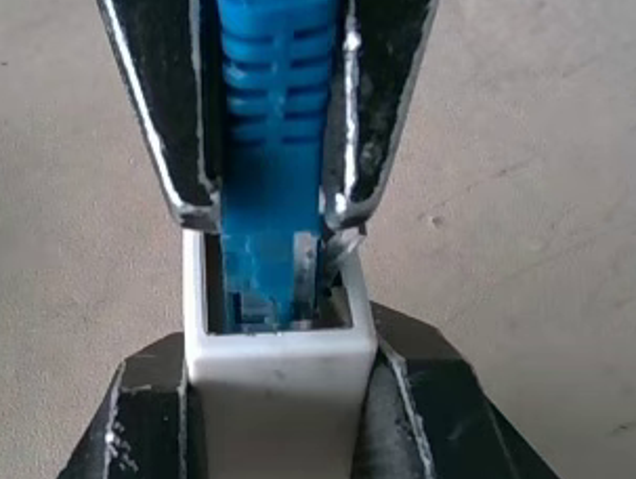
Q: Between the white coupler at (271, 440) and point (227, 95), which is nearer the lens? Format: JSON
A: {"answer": "point (227, 95)"}
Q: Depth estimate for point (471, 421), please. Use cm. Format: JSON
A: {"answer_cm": 7.2}
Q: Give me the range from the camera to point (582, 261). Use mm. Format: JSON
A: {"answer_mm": 130}
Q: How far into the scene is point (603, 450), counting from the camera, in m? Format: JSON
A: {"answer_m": 0.108}
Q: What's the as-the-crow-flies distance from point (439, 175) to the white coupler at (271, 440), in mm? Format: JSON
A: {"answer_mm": 71}
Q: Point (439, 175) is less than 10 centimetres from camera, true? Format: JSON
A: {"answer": false}
